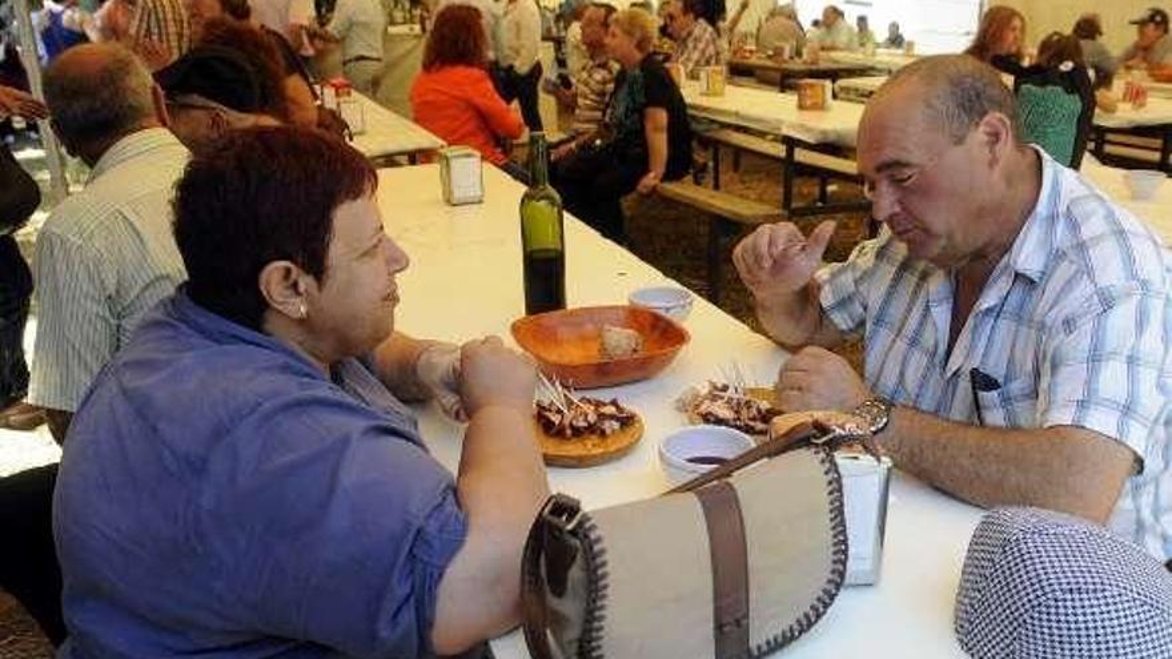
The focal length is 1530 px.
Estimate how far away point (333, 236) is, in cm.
181.5
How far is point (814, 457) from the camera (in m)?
1.69
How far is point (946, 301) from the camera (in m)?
2.19
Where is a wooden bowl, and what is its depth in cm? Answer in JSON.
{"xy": [584, 344], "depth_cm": 243.9}
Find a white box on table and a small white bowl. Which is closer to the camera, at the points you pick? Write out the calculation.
White box on table: at (865, 514), depth ≈ 177.1 cm
Small white bowl: at (699, 449), depth ≈ 200.7 cm
Comparison: 177.1 < 200.7
Answer: white box on table
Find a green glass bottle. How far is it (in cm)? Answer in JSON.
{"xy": [542, 234], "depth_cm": 270.7}
